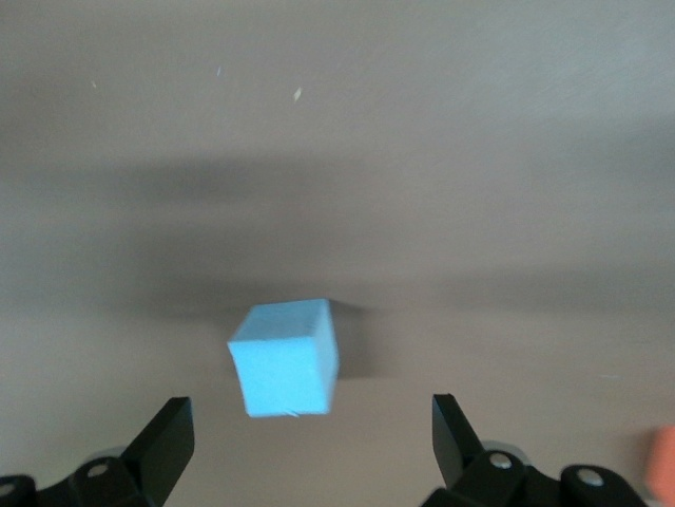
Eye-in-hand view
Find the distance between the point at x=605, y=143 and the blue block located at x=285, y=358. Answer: 24.8 cm.
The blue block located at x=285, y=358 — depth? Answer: 25.7 cm.
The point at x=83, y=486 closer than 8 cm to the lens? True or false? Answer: False.
